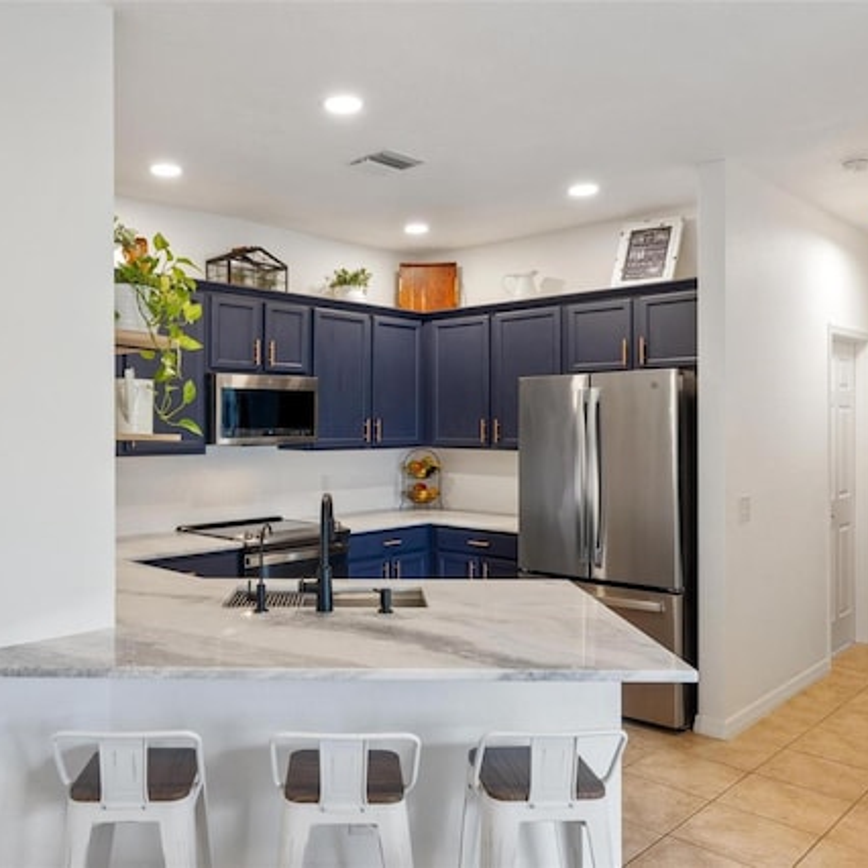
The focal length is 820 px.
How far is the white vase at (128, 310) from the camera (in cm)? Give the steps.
Edges: (128, 283), (131, 330)
True size ~ 14.2 cm
Apparent size = sqrt((131 - 128)**2 + (330 - 283)**2) = 47 px
Depth = focal length * true size / apparent size = 820 * 14.2 / 47 = 247.7 cm
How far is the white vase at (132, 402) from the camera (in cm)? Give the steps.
Edges: (133, 369), (133, 435)
True size ~ 19.8 cm
Apparent size = 435 - 369 = 66 px
Depth = focal length * true size / apparent size = 820 * 19.8 / 66 = 246.0 cm
